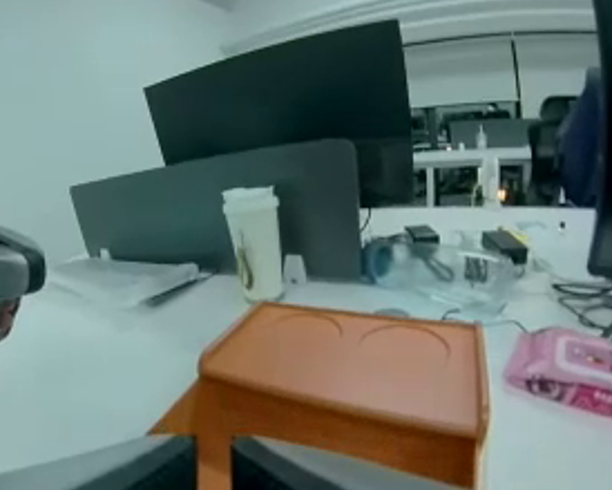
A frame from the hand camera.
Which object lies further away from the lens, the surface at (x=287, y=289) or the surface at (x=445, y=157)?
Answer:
surface at (x=445, y=157)
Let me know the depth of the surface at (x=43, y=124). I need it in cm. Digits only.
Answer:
138.8
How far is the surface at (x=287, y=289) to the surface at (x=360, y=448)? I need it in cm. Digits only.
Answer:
37.7
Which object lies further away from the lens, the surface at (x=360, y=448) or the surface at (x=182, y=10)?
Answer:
surface at (x=182, y=10)
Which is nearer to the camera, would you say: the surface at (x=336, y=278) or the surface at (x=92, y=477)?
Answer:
surface at (x=92, y=477)
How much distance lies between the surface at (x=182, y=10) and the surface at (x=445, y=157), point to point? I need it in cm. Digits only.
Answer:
266.3
